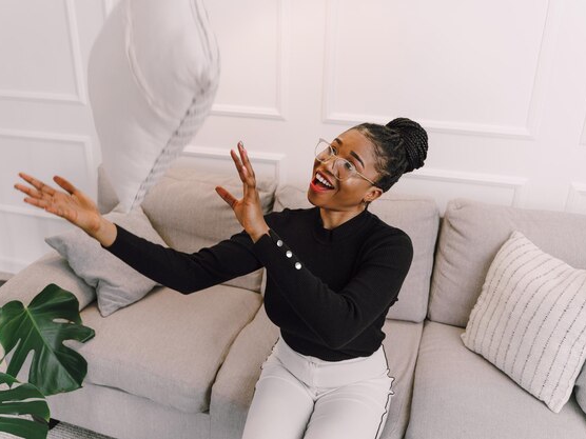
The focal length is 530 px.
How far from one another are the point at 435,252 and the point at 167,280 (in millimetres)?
1084

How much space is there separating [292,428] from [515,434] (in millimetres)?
605

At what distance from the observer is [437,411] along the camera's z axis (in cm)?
147

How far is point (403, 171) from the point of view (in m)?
1.39

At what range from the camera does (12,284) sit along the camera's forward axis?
1808mm

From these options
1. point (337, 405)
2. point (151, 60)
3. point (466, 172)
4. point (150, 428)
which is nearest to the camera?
point (151, 60)

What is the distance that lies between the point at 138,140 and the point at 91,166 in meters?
2.12

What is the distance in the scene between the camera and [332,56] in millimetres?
2079

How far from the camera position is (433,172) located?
6.92 ft

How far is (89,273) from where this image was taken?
6.08ft

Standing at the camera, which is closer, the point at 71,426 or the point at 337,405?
the point at 337,405

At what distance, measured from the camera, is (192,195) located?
2099mm

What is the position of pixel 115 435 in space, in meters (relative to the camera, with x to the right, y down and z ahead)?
(-0.61, 0.74, 1.81)

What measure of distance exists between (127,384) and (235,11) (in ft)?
4.89

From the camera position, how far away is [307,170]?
7.44ft

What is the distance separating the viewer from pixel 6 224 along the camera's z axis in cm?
291

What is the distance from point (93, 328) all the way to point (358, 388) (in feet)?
3.08

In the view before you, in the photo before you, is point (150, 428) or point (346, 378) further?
point (150, 428)

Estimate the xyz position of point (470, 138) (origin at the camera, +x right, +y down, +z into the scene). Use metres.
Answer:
(0.68, -0.31, 2.04)

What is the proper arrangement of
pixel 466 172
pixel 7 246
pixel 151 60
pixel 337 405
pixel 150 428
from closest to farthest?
pixel 151 60 < pixel 337 405 < pixel 150 428 < pixel 466 172 < pixel 7 246

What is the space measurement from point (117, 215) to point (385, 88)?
115 centimetres

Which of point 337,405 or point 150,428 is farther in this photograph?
point 150,428

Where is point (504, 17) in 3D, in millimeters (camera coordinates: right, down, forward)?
(747, -715, 1875)
